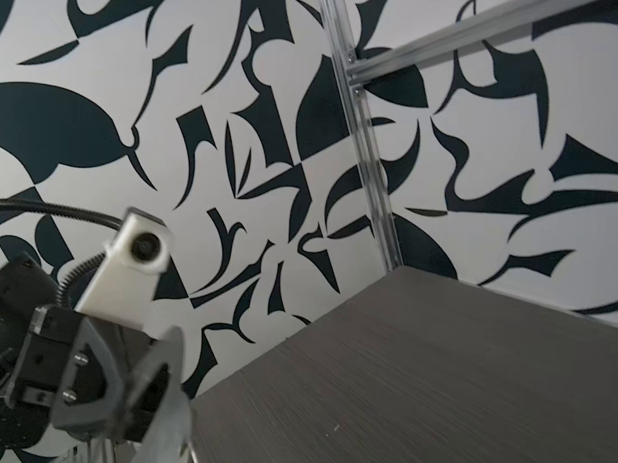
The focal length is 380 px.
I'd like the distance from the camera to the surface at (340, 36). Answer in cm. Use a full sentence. In this image, the depth of the surface at (340, 36) is roughly 83.0 centimeters.
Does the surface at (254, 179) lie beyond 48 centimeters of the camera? yes
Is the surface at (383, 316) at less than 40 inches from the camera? yes
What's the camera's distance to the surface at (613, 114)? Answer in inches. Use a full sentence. The surface at (613, 114) appears at a camera distance of 22.9 inches.
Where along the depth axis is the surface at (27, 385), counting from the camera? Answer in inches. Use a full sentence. The surface at (27, 385) is at a depth of 7.8 inches.
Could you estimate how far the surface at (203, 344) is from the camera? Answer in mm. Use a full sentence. The depth of the surface at (203, 344) is 764 millimeters.
